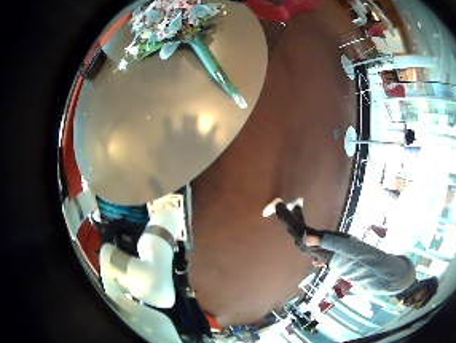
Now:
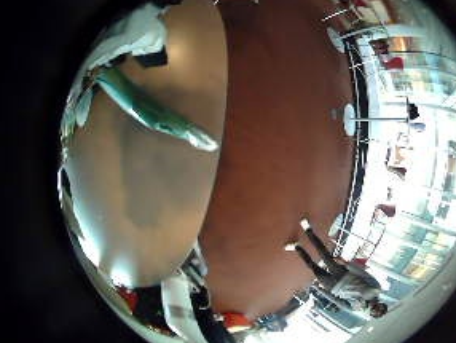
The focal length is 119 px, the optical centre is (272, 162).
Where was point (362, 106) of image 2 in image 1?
[364, 129]
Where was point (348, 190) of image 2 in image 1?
[343, 207]
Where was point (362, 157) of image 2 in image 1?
[359, 177]
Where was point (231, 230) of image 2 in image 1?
[226, 219]
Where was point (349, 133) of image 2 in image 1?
[349, 154]
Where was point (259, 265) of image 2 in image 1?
[244, 265]
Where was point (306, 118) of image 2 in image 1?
[311, 132]
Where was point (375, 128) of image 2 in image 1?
[374, 150]
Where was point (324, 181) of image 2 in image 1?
[320, 193]
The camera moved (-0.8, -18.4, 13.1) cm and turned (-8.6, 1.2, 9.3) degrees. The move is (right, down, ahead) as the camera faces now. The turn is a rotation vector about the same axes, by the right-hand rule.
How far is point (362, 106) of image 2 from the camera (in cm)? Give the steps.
In image 1: (364, 129)
Lens distortion: too large to triangulate
Depth ≈ 185.4 cm
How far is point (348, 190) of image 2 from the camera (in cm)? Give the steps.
In image 1: (343, 207)
Lens distortion: too large to triangulate
Depth ≈ 231.6 cm
